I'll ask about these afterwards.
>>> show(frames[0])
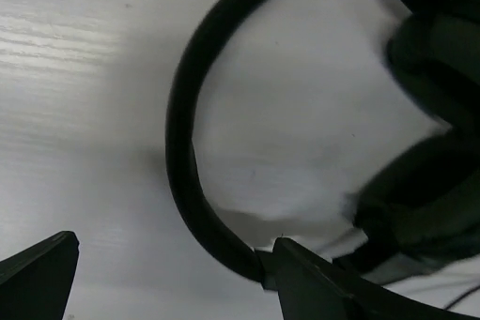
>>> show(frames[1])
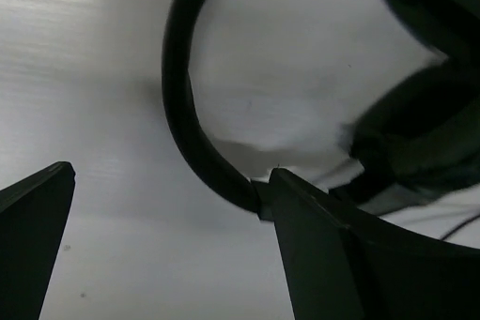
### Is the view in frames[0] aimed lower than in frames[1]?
no

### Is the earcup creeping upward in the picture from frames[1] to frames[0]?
no

